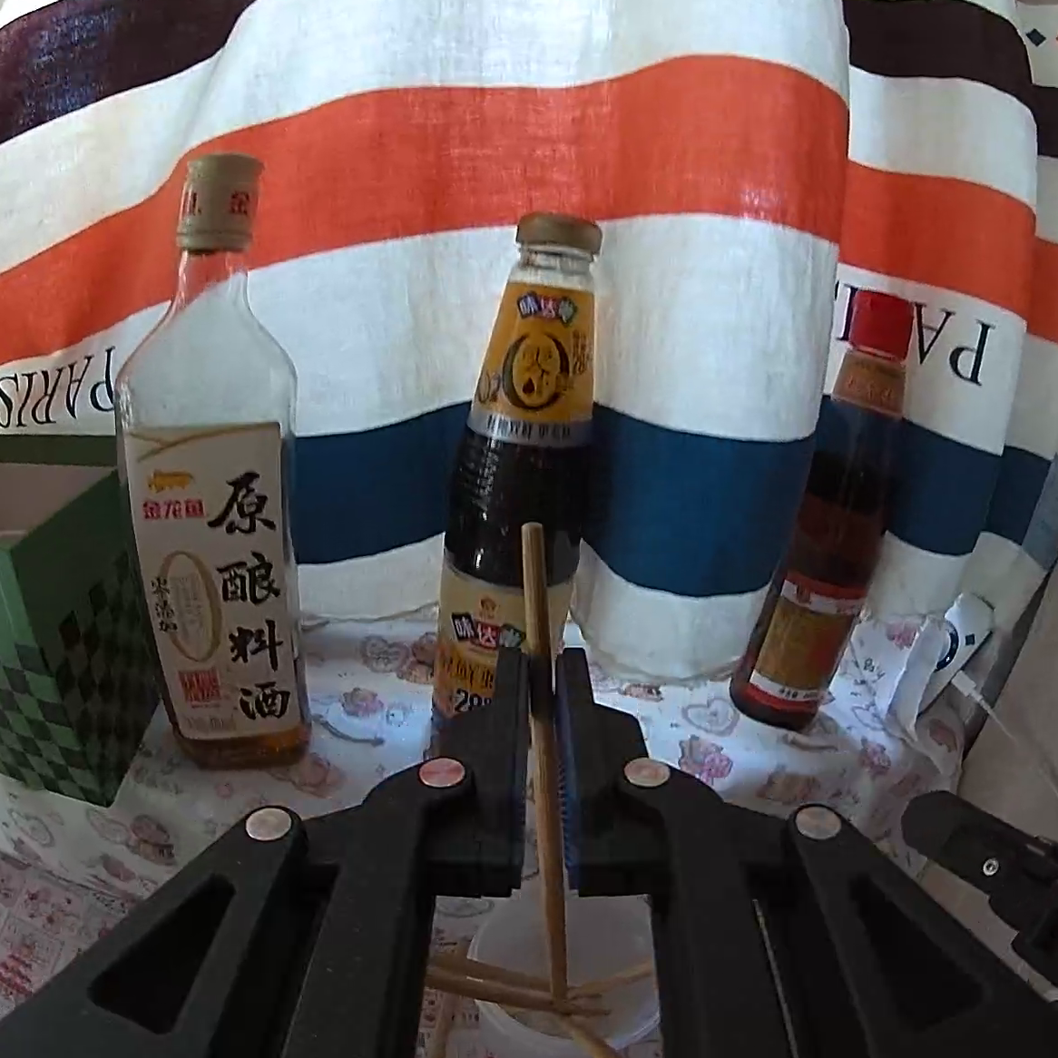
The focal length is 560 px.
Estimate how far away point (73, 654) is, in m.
0.16
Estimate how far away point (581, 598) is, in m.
0.25
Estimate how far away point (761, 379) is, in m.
0.18
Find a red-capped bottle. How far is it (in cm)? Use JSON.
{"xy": [836, 532], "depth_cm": 26.9}
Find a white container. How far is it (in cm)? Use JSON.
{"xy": [607, 939], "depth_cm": 21.6}
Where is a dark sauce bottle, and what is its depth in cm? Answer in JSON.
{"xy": [523, 495], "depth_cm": 21.7}
